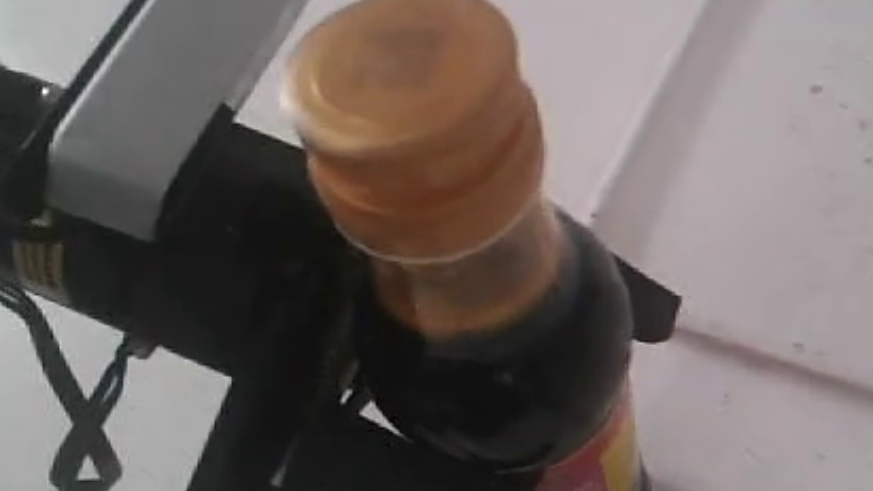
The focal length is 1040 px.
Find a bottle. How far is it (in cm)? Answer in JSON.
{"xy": [495, 307], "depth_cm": 21.1}
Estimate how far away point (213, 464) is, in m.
0.262
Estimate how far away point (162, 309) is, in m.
0.270
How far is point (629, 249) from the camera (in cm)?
43.7
